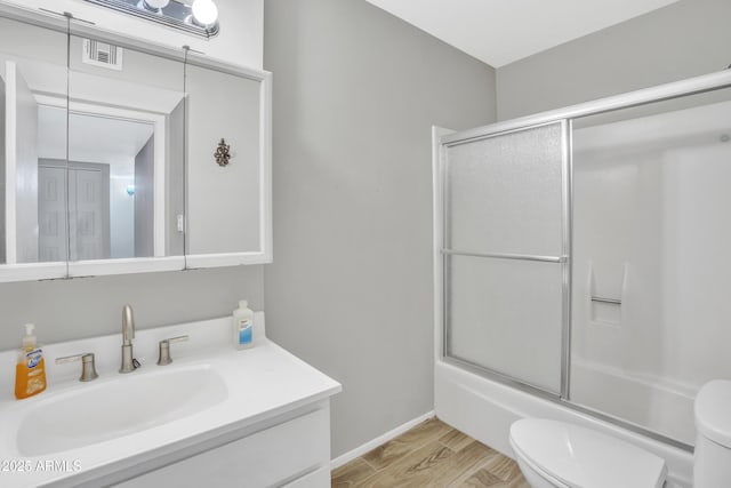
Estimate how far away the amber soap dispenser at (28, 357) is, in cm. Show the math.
Edge pixels: (30, 323), (30, 397)
True size ≈ 20.1 cm
Size in pixels = 397 - 323 = 74 px
Focal length ≈ 350 px
Depth = focal length * true size / size in pixels = 350 * 20.1 / 74 = 95.1 cm
